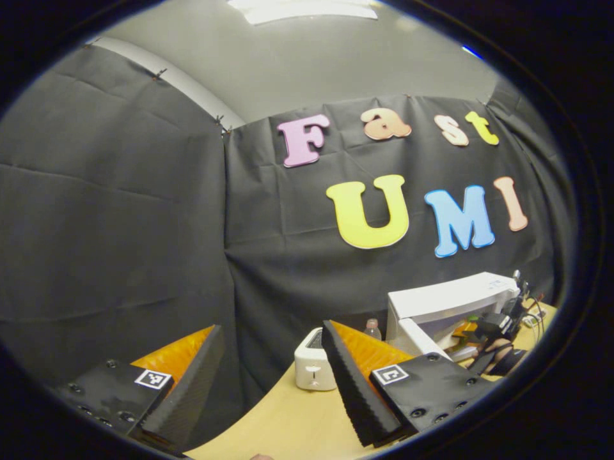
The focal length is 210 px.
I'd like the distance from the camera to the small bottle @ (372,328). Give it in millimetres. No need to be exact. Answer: 533 millimetres
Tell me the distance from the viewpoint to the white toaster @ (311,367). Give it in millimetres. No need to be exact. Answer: 429 millimetres
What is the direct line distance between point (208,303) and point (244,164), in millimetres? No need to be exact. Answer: 823 millimetres
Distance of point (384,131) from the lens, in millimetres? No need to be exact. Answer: 913 millimetres
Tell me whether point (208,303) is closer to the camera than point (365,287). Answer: Yes
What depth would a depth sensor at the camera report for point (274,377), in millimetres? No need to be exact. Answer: 820 millimetres
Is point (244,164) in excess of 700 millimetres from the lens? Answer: Yes
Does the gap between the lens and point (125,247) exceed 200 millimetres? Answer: Yes
